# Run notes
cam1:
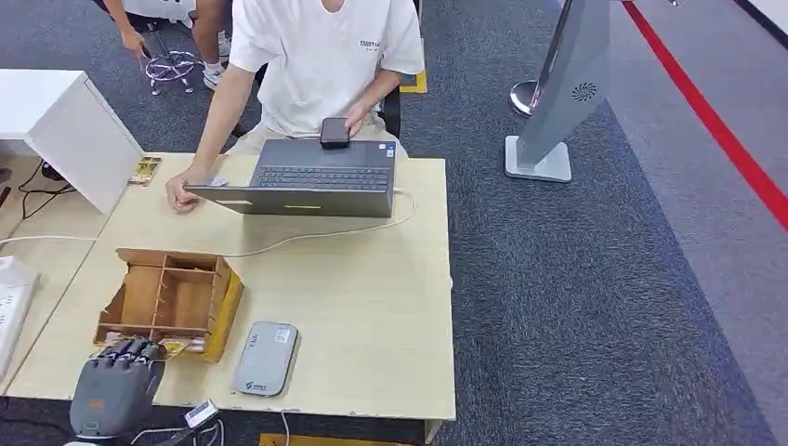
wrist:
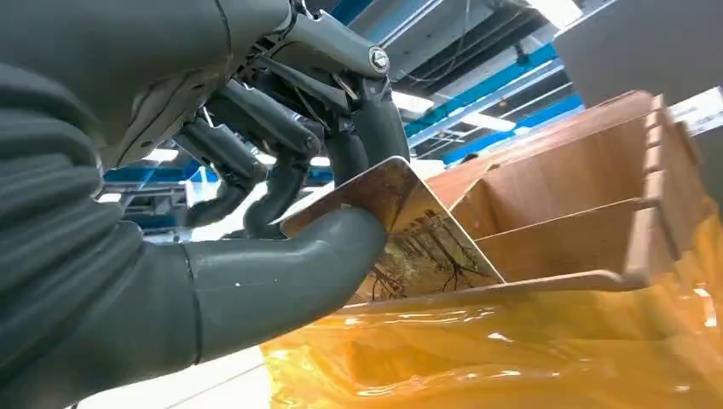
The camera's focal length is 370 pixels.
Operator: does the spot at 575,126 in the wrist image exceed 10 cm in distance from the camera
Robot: Yes.
